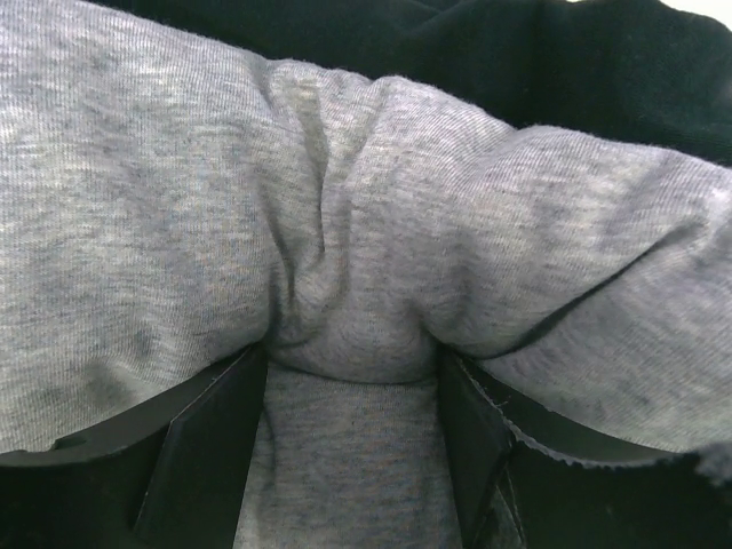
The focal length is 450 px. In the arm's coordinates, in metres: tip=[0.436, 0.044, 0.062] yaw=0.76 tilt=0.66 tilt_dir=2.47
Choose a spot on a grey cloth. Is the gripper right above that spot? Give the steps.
Grey cloth: at (209, 199)
Going straight down, the gripper lands at: (348, 351)
Gap right in the picture ~ -0.028 m
Gap up in the picture ~ 0.050 m
Picture right, in the arm's axes = (cos(yaw), sin(yaw)) = (cos(0.76), sin(0.76)) = (0.725, 0.689)
Picture up, in the arm's axes = (-sin(yaw), cos(yaw)) = (-0.689, 0.725)
Move = gap right * picture right + gap up * picture up = -0.028 * (0.725, 0.689) + 0.050 * (-0.689, 0.725) = (-0.055, 0.017) m
New position = tip + move = (0.436, 0.044) + (-0.055, 0.017) = (0.381, 0.061) m
Distance to move = sqrt((-0.055)**2 + 0.017**2) = 0.058 m
Lined up (within 0.02 m)? 0.058 >= 0.02, so no
